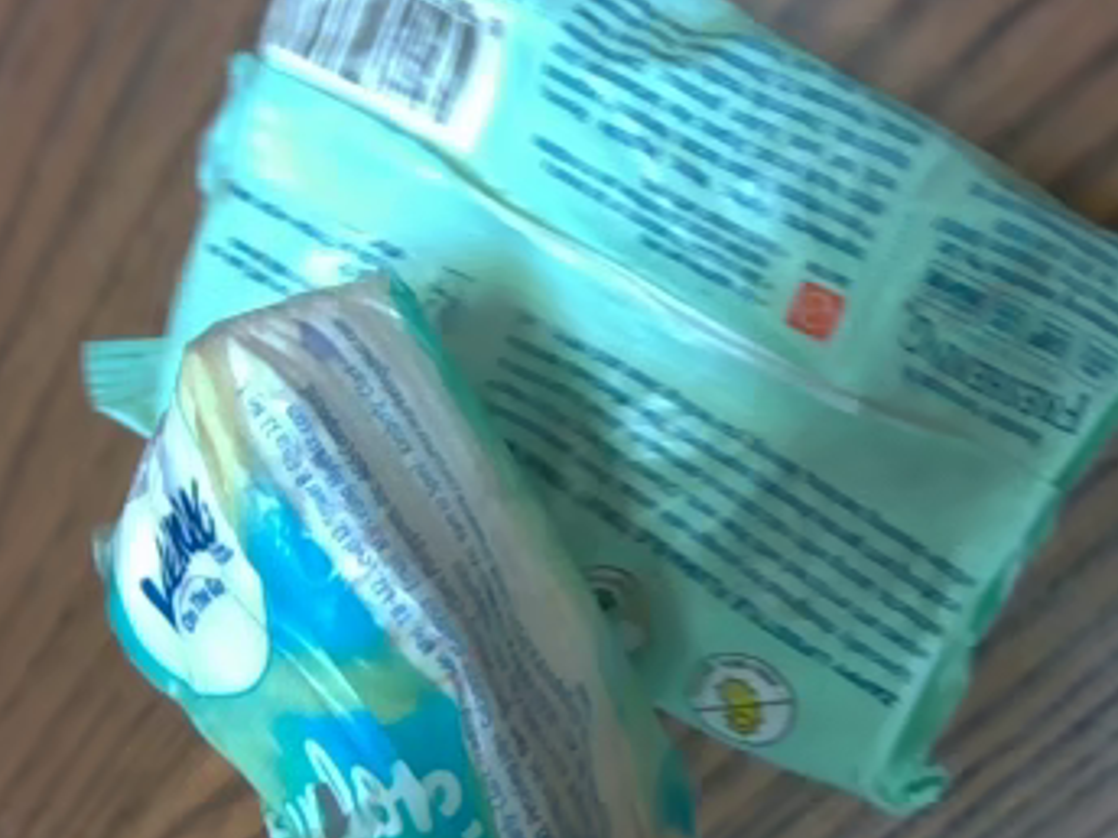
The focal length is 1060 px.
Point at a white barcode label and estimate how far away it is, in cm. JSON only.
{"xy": [391, 37], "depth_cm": 11.9}
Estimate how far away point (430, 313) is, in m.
0.12
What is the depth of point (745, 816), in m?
0.16
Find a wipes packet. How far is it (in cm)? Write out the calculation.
Location: (810, 345)
Endpoints: (229, 93), (1031, 544)
Size in pixels = sqrt((1031 - 229)^2 + (544 - 93)^2) = 920 px
Physical size ≈ 10.4 cm
Depth = focal length * physical size / size in pixels = 1060 * 10.4 / 920 = 12.0 cm
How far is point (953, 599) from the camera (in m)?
0.11
